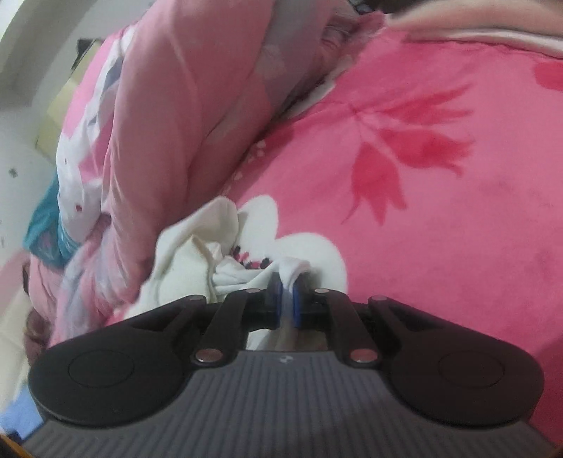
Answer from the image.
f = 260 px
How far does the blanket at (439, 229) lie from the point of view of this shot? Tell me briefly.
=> Close to 0.115 m.
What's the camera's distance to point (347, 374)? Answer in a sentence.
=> I'd say 0.051 m.
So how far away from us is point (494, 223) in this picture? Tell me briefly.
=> Approximately 0.093 m.
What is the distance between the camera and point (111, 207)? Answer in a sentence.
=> It's 0.269 m away.
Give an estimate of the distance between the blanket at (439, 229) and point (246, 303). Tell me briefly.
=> About 0.097 m, straight-line.
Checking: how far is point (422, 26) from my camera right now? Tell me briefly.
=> Somewhere near 0.212 m.
